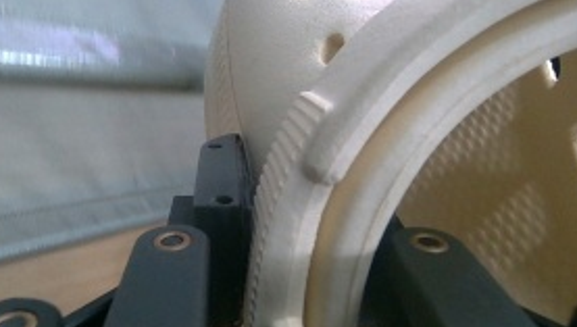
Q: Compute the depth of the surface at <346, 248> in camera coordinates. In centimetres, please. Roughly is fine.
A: About 8 centimetres
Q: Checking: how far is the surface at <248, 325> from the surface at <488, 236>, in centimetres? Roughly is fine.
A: About 12 centimetres
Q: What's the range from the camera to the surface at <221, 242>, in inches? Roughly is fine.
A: About 3 inches
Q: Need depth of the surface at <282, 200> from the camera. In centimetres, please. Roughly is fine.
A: About 7 centimetres
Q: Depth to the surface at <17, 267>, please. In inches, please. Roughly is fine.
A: About 11 inches
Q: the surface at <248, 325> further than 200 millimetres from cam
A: No
